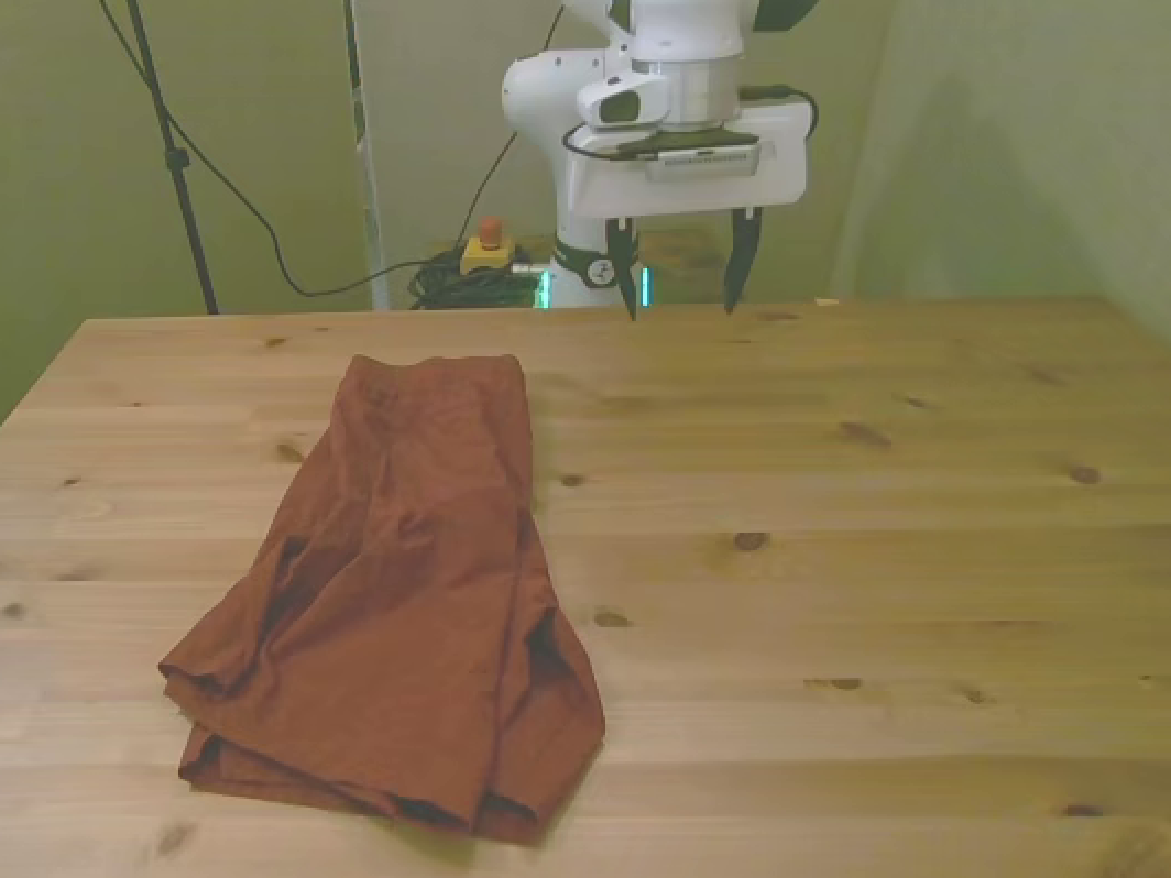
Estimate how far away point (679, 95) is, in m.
0.655
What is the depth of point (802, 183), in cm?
70.9
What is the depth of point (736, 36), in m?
0.649
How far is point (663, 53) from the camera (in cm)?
64.8
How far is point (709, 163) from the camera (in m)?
0.705
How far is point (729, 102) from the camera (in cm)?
66.3
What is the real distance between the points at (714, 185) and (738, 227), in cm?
4.7
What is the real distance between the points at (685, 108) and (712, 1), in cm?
7.6
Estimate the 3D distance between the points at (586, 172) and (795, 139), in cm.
16.8
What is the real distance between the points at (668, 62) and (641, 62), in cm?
2.4
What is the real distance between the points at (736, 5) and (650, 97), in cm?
8.6
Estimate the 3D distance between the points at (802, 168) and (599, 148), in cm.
16.7
